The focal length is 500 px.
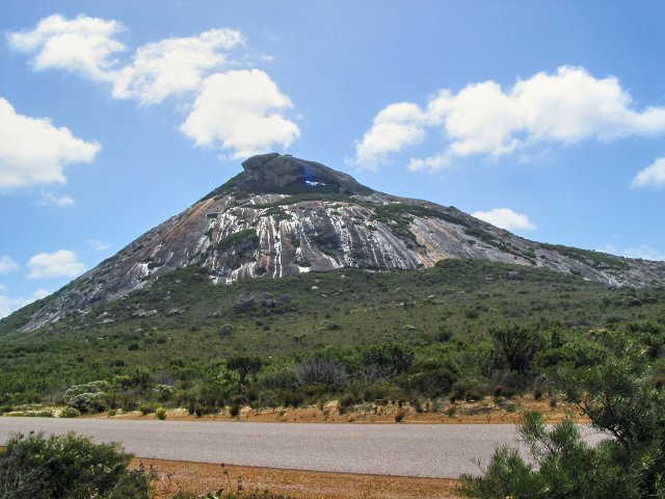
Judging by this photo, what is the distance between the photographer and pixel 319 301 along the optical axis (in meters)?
54.1

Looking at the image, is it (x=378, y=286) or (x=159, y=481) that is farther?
(x=378, y=286)

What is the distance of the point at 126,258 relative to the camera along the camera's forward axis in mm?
79250

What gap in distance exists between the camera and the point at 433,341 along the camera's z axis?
31.2 m

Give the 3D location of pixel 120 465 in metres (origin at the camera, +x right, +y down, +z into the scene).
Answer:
(-3.07, 3.11, 7.16)

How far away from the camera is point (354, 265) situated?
65.1 m

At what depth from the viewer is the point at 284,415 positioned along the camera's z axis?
15.1 metres

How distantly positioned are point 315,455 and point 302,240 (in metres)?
61.4

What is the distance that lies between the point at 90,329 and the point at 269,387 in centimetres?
4012

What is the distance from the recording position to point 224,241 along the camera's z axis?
70.2 meters

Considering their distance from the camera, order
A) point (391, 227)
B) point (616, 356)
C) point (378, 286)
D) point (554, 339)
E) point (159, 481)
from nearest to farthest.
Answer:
point (616, 356)
point (159, 481)
point (554, 339)
point (378, 286)
point (391, 227)

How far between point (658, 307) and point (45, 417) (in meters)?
39.9

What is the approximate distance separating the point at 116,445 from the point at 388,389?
10.1m

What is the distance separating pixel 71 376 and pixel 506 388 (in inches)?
979

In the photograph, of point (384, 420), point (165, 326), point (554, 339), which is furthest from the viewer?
point (165, 326)

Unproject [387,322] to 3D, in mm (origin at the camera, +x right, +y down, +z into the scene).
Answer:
(4530, 6083, 41188)

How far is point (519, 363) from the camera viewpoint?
17.5m

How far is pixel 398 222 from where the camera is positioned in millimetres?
77250

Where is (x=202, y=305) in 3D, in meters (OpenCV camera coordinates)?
(-14.54, 6.20, 55.31)

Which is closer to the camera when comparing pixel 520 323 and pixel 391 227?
pixel 520 323

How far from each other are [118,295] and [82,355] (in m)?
27.1

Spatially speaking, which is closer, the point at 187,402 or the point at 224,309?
the point at 187,402

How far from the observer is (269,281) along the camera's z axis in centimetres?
6097
